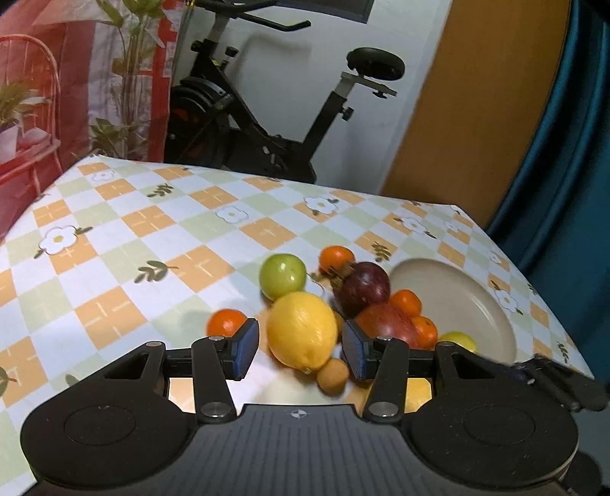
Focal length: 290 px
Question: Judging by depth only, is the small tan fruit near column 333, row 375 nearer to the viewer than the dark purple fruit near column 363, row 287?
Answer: yes

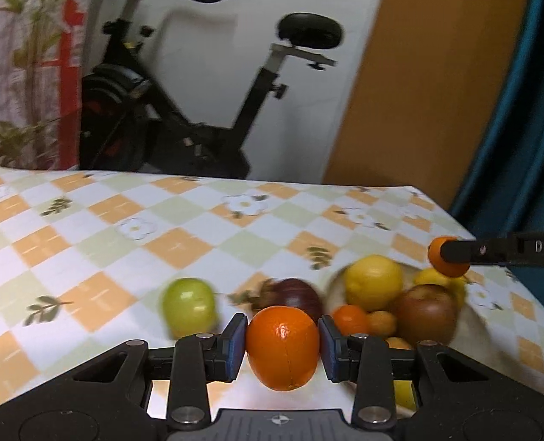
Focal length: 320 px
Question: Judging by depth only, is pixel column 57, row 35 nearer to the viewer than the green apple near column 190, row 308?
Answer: no

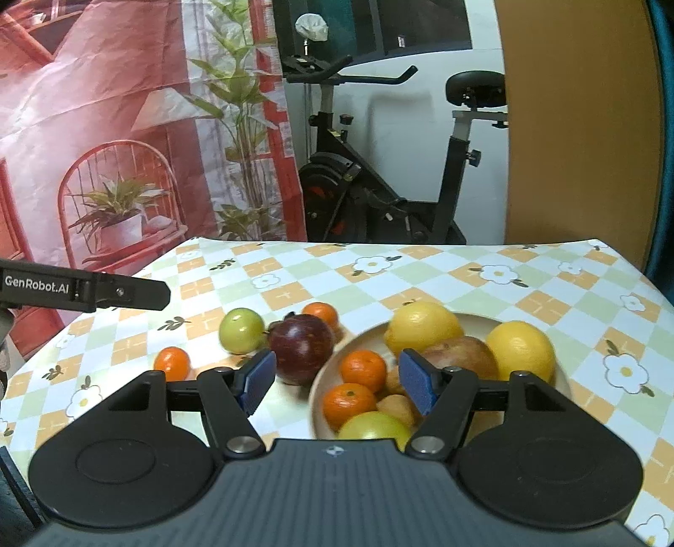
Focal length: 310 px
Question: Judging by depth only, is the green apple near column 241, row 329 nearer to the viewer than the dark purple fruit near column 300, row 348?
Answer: no

